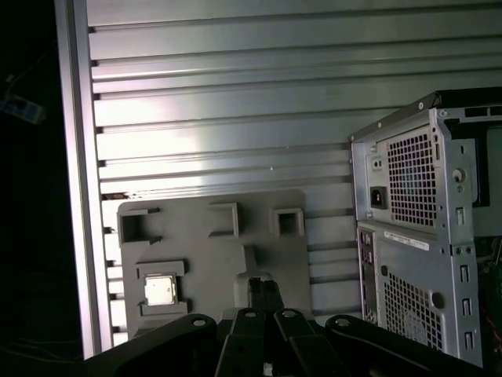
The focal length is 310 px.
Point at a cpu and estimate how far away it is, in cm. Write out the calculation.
Pixel: (161, 291)
Edges: (144, 291), (175, 288)
Apparent size = √((175 − 144)² + (291 − 288)²) = 31 px
Physical size ≈ 3.6 cm
Distance = focal length × physical size / apparent size = 310 × 3.6 / 31 = 36.0 cm
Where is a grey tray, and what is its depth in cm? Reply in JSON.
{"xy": [205, 266], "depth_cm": 36.6}
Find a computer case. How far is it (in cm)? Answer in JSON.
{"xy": [423, 260], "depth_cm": 23.3}
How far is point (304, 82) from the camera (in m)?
0.37
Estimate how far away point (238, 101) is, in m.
0.37
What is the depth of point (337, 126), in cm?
37.4
